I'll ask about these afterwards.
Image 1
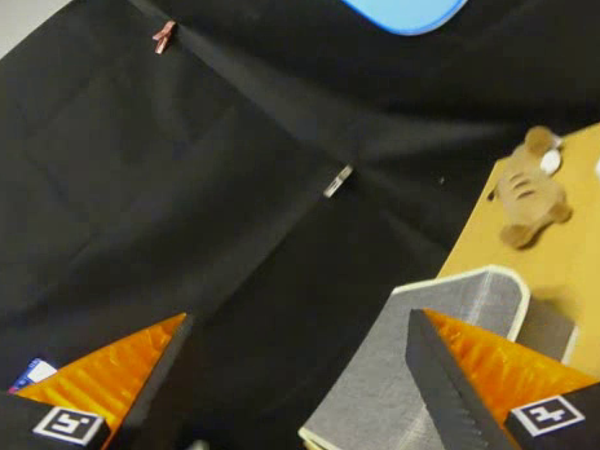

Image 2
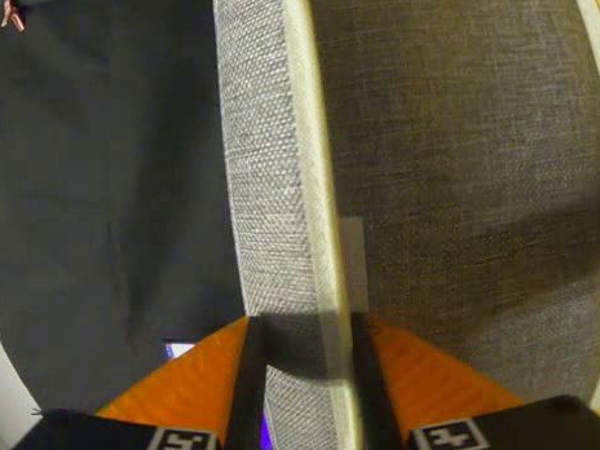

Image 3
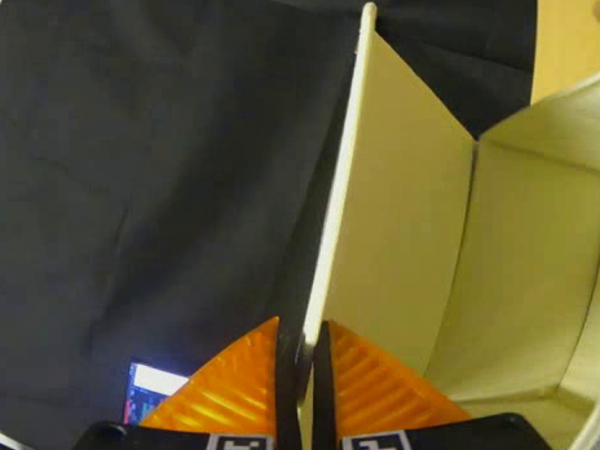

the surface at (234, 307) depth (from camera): 943 mm
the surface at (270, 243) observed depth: 935 mm
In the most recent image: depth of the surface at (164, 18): 900 mm
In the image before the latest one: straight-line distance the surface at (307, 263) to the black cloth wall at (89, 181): 1035 mm
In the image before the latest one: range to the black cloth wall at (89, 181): 994 mm
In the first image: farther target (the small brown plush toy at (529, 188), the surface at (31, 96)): The surface at (31, 96)
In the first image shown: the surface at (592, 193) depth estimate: 546 mm
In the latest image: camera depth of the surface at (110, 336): 946 mm
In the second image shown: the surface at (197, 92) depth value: 922 mm
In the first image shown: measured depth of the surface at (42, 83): 1050 mm
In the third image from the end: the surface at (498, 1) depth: 548 mm
